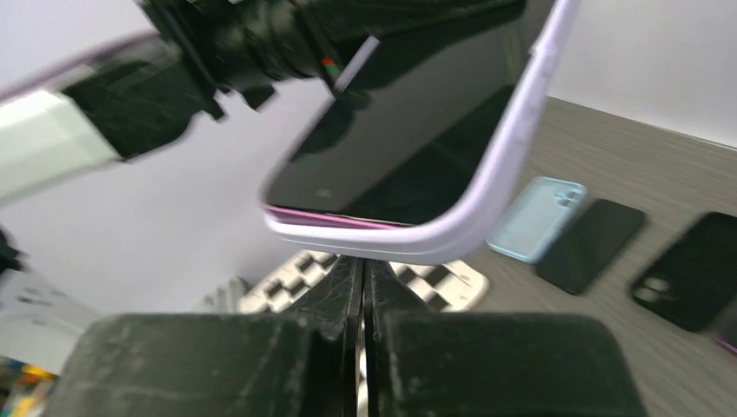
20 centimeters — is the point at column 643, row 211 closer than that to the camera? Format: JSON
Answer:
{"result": false}
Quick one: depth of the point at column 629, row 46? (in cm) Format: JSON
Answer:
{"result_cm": 55.2}
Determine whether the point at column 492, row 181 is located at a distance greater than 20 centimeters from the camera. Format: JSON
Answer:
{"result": false}
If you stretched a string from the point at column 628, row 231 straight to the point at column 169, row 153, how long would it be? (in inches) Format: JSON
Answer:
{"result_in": 26.8}
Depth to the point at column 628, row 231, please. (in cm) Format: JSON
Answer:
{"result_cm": 46.9}
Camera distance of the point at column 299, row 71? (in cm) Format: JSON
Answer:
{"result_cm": 22.1}
